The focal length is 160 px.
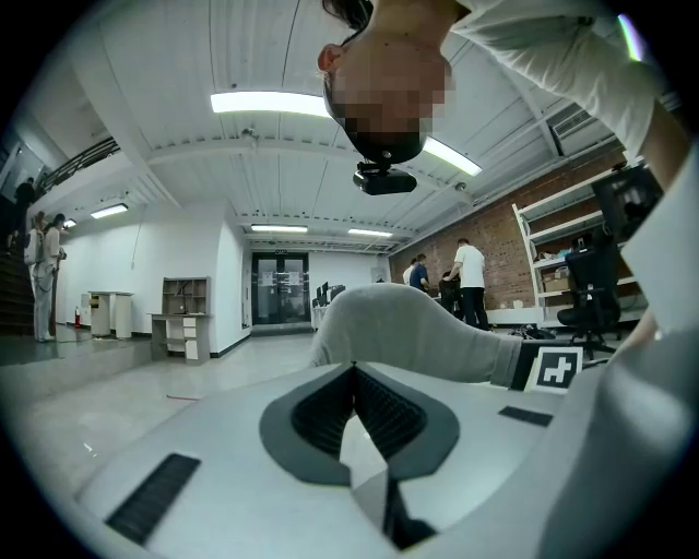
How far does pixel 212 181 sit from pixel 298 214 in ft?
6.529

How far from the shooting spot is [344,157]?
6.508ft

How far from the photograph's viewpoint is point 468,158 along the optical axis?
167.6 cm

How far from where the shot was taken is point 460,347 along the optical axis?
330mm

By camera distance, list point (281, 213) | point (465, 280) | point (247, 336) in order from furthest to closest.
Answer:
point (247, 336), point (281, 213), point (465, 280)

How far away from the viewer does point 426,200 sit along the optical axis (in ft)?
10.112

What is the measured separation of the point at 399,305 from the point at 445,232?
4601 millimetres

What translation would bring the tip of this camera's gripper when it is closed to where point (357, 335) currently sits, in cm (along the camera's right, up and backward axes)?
(0.9, -6.1, -22.0)

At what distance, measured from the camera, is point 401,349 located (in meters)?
0.347

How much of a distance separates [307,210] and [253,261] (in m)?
2.480

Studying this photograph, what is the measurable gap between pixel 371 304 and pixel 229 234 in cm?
381.1

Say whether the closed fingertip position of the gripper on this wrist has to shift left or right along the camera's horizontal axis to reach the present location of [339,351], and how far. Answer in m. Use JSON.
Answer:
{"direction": "left", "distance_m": 0.027}

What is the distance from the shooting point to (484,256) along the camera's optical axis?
9.916 feet

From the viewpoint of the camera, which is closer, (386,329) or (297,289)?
(386,329)

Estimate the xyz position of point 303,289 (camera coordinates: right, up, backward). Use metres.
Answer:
(-1.407, -0.286, -4.906)

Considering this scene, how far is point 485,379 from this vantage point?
282mm

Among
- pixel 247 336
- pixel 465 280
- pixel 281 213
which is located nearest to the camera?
pixel 465 280

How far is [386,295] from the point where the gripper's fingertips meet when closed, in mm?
289

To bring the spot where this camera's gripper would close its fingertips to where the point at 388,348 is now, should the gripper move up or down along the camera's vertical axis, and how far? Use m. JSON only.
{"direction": "down", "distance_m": 0.098}

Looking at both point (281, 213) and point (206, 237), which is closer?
point (206, 237)

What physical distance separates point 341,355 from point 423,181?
10.399 ft

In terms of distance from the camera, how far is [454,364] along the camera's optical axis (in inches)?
12.80

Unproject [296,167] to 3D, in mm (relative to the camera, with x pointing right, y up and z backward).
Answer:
(-852, 1833, -2291)

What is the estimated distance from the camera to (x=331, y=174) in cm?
253.1

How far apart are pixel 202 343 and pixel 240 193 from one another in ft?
8.953

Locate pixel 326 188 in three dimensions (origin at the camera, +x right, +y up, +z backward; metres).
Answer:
(-0.446, 1.776, -2.903)

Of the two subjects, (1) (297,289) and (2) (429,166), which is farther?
(1) (297,289)
